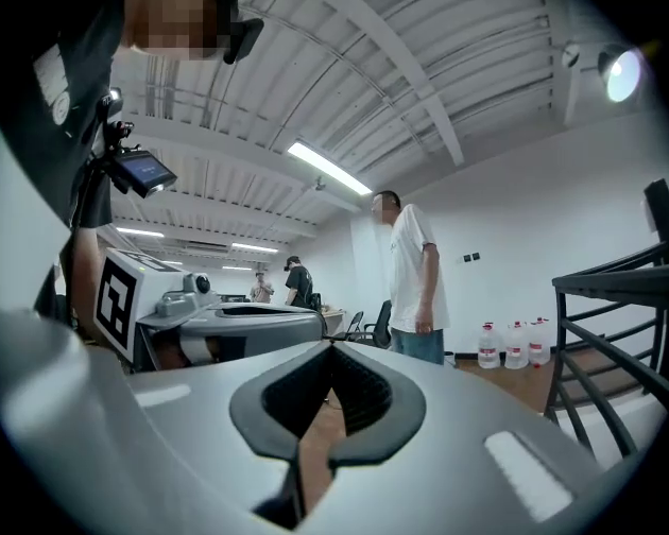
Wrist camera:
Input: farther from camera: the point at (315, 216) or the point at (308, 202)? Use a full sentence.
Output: Measured from the camera, the farther of the point at (315, 216) and the point at (308, 202) is the point at (315, 216).
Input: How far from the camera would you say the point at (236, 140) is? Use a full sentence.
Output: The photo places the point at (236, 140) at a depth of 132 centimeters.
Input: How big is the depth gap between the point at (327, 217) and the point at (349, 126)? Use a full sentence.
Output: Taking the point at (349, 126) as the reference, the point at (327, 217) is farther away by 195 centimeters.
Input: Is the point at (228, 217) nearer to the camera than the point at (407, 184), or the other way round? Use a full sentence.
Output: Comparing the point at (407, 184) and the point at (228, 217), the smaller distance from the camera belongs to the point at (407, 184).
